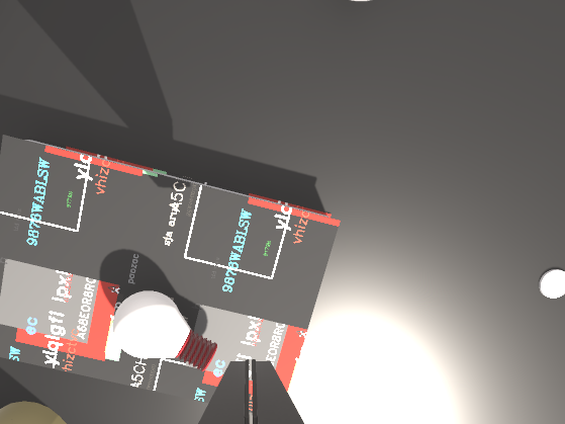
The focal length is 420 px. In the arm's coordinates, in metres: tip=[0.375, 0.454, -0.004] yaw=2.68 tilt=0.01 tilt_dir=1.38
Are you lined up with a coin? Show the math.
Coin: pixel (554, 283)
Going straight down, the gripper lands at: (249, 301)
Offset right in the picture ≈ 0.191 m
Offset up in the picture ≈ 0.002 m
Picture right, in the arm's axes = (cos(yaw), sin(yaw)) = (cos(2.68), sin(2.68)) = (-0.895, 0.445)
Picture up, in the arm's axes = (-sin(yaw), cos(yaw)) = (-0.445, -0.895)
Move = offset right · picture right + offset up · picture up = 0.191 · (-0.895, 0.445) + 0.002 · (-0.445, -0.895) = (-0.172, 0.083) m
Goal = tip + move = (0.375, 0.454) + (-0.172, 0.083) = (0.203, 0.537) m
Distance to move = √((-0.172)² + 0.083²) = 0.191 m
Lined up (within 0.02 m)? 0.191 ≥ 0.02, so no
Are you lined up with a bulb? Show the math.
Bulb: pixel (159, 331)
Going straight down, the gripper lands at: (249, 301)
Offset right in the picture ≈ -0.044 m
Offset up in the picture ≈ -0.003 m
Picture right, in the arm's axes = (cos(yaw), sin(yaw)) = (cos(2.68), sin(2.68)) = (-0.895, 0.445)
Picture up, in the arm's axes = (-sin(yaw), cos(yaw)) = (-0.445, -0.895)
Move = offset right · picture right + offset up · picture up = -0.044 · (-0.895, 0.445) + (-0.003) · (-0.445, -0.895) = (0.041, -0.017) m
Goal = tip + move = (0.375, 0.454) + (0.041, -0.017) = (0.416, 0.437) m
Distance to move = √(0.041² + (-0.017)²) = 0.044 m
Lined up (within 0.02 m)? 0.044 ≥ 0.02, so no
